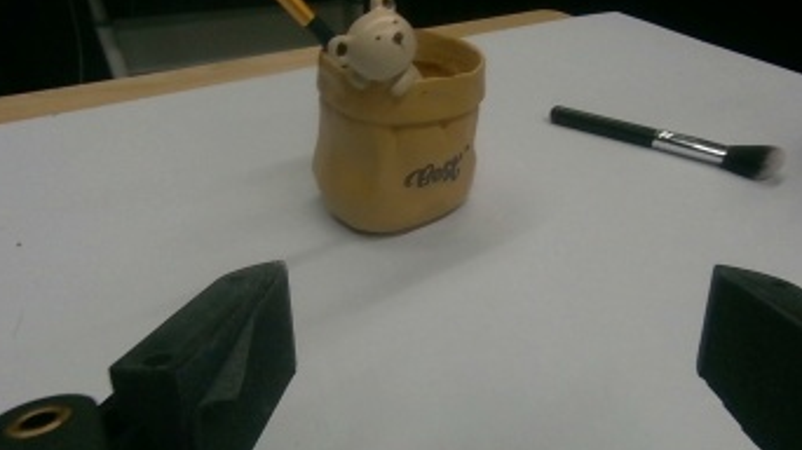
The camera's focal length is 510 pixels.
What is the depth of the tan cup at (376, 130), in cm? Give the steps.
Real size ~ 7.3 cm
Edges: (320, 129), (475, 134)
Apparent size = sqrt((475 - 320)**2 + (134 - 129)**2) = 155 px
Depth = focal length * real size / apparent size = 510 * 7.3 / 155 = 24.0 cm
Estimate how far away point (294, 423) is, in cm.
17.3
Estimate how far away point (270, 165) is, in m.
0.297
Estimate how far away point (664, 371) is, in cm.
20.3
